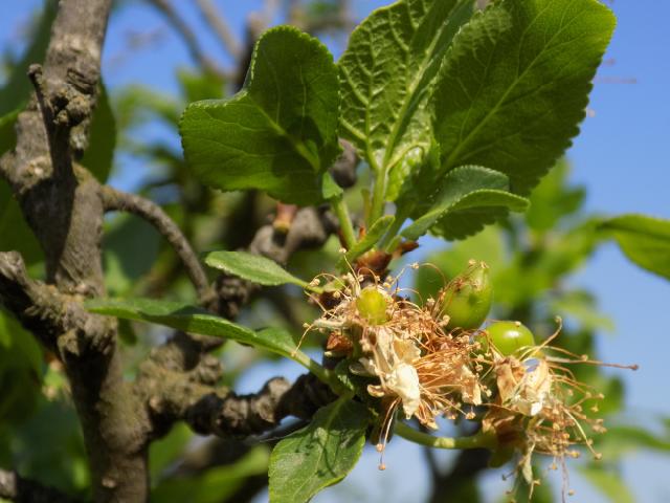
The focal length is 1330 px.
Does the green leaf at pixel 193,322 or the tree branch at pixel 164,230 sit farther from the camera? Answer in a sentence. -> Between the tree branch at pixel 164,230 and the green leaf at pixel 193,322, the one that lies farther from the camera is the tree branch.
Determine the length of the flower cluster. Answer in a sentence. -> The overall length of the flower cluster works out to 0.044 m.
Before I do anything, I need to know how wide the flower cluster is. Answer in a sentence. -> To fit around the flower cluster, the fingers should spread 0.031 m.
Any idea how wide the green unripe fruit at pixel 468,298 is? Answer in a sentence. -> Edge to edge, the green unripe fruit at pixel 468,298 spans 0.007 m.
